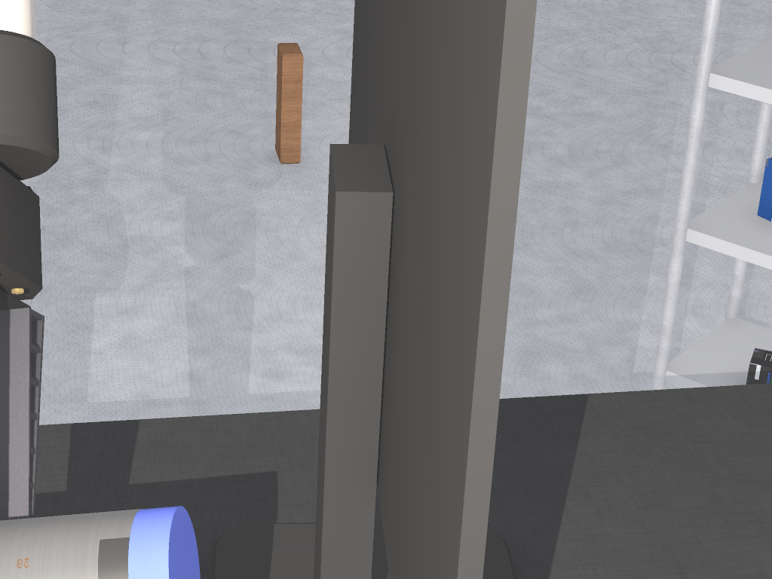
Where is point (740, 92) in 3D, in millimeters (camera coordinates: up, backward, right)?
(222, -1879, 400)

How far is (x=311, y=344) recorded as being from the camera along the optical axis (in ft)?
9.597

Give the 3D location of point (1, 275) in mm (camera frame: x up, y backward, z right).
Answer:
(5, -657, -152)

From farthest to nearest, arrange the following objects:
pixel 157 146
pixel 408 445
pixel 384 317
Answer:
pixel 157 146 > pixel 384 317 > pixel 408 445

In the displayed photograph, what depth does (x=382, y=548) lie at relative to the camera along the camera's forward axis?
0.950 m

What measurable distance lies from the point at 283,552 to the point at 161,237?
2.382m

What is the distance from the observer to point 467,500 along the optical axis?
0.506m

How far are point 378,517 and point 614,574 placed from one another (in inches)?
5.64

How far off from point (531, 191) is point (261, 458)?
2.583m

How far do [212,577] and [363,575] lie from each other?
0.132 meters

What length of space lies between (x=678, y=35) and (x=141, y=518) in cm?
415.0

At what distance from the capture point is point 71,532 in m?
0.619

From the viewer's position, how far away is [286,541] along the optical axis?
37.43 inches

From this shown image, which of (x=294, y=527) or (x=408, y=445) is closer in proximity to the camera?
(x=408, y=445)

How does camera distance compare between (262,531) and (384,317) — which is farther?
(262,531)

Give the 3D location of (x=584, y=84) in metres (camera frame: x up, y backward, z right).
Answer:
(0.518, -4.201, 0.501)

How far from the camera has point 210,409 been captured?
271.2 cm

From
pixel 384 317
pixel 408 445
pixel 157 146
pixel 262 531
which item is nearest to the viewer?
pixel 408 445

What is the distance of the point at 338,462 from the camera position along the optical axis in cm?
78.9

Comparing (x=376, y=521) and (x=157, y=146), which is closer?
(x=376, y=521)

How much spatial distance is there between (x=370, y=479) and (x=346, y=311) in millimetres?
92

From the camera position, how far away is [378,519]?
3.257ft

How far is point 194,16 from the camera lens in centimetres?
453.0
